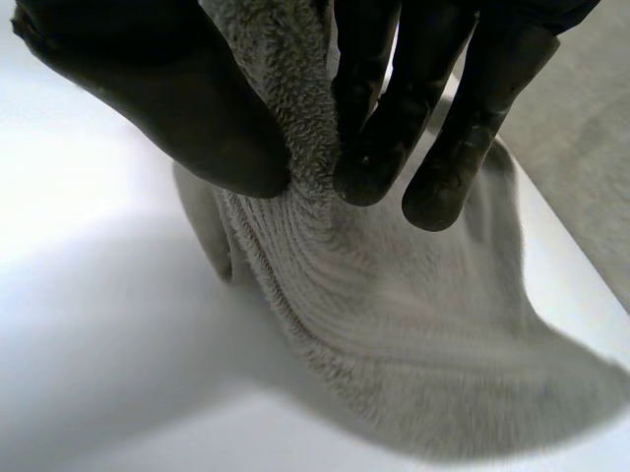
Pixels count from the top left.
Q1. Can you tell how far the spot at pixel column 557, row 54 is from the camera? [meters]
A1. About 0.611m from the camera.

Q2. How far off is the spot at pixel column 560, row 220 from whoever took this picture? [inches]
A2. Approximately 24.1in.

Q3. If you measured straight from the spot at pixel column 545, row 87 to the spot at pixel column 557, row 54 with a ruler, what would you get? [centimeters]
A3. The distance is about 5.0cm.

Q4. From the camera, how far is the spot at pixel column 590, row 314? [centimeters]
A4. 50.4cm, roughly.

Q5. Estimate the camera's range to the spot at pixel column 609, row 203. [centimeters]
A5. Maybe 56.5cm.

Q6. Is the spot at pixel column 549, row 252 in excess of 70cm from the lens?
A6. No.

